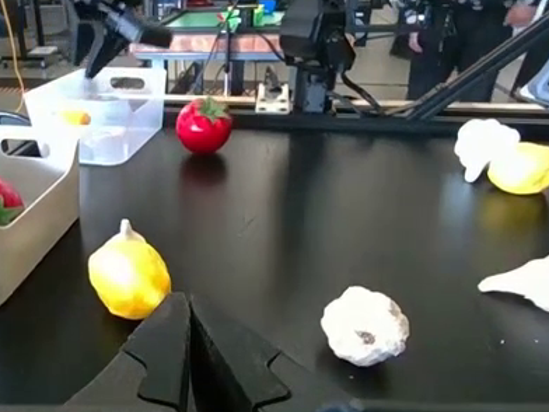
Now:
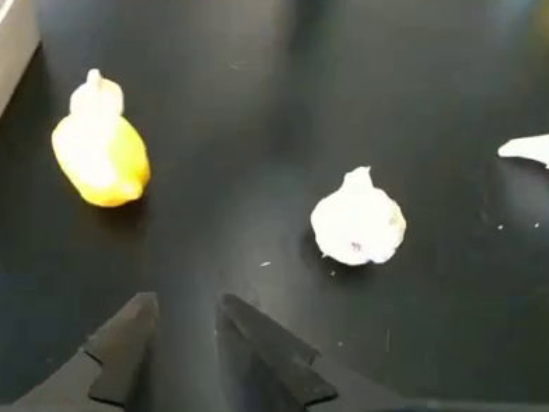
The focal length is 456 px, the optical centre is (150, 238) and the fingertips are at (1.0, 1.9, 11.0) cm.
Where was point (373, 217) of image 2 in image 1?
[374, 310]
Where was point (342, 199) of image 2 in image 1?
[345, 301]
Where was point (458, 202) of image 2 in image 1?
[455, 323]
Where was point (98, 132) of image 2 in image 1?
[128, 251]
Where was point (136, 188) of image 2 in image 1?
[158, 296]
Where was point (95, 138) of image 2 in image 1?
[125, 254]
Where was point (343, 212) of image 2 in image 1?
[348, 309]
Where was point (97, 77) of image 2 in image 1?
[128, 227]
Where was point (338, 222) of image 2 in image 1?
[345, 318]
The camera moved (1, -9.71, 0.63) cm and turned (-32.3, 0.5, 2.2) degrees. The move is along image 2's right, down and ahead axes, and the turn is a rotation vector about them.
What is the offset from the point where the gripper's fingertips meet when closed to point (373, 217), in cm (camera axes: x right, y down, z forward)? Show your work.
Match in image 1: (374, 310)
Lens distortion: small
With the camera's turn undone = (374, 310) rotated by (32.3, -0.5, -2.2) degrees = (384, 32)
Disparity in y = 32 − 217 = -185 px
Pixels from centre = 32 − 238 = -206 px
Depth = (focal length × move down − pixels from centre × move ahead) ÷ disparity = (456 × (-9.71) − (-206) × 0.63) ÷ (-185) = (-4427.76 − (-129.78)) ÷ (-185) = -4297.98 ÷ (-185) = 23.2 cm
Right of the camera ≈ 11.5 cm
Down from the camera ≈ -1.1 cm
Offset = (right, down, depth) − fingertips = (11.5, -1.1, 23.2) − (1.0, 1.9, 11.0) = (10.5, -3.0, 12.2) cm
Is that point where the fingertips would close? no
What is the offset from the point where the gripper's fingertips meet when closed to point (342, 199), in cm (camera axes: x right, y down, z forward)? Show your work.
Match in image 1: (345, 301)
Lens distortion: small
With the camera's turn undone = (345, 301) rotated by (32.3, -0.5, -2.2) degrees = (355, 22)
Disparity in y = 22 − 199 = -177 px
Pixels from centre = 22 − 238 = -216 px
Depth = (focal length × move down − pixels from centre × move ahead) ÷ disparity = (456 × (-9.71) − (-216) × 0.63) ÷ (-177) = (-4427.76 − (-136.08)) ÷ (-177) = -4291.68 ÷ (-177) = 24.2 cm
Right of the camera = (x − centre x) × depth ÷ focal length = (342 − 150) × 24.2 ÷ 456 = 10.2 cm
Down from the camera = (y − centre y) × depth ÷ focal length = (199 − 238) × 24.2 ÷ 456 = -2.1 cm
Offset = (right, down, depth) − fingertips = (10.2, -2.1, 24.2) − (1.0, 1.9, 11.0) = (9.2, -4.0, 13.2) cm
Is that point where the fingertips would close? no
